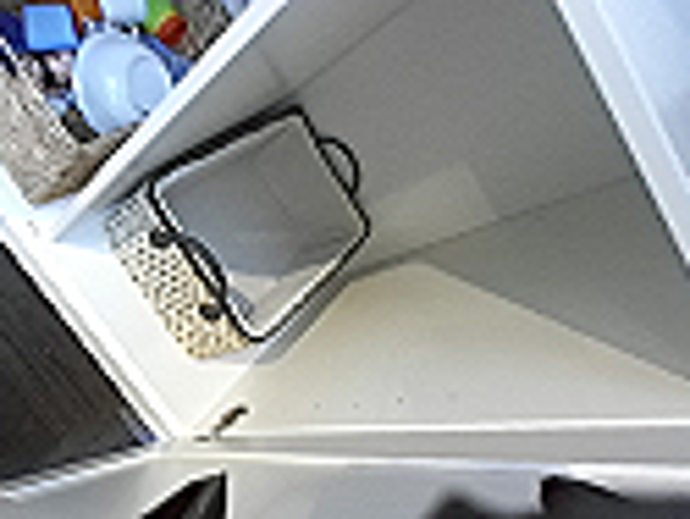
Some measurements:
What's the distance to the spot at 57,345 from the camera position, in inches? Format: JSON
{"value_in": 29.8}
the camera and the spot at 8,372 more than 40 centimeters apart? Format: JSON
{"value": true}
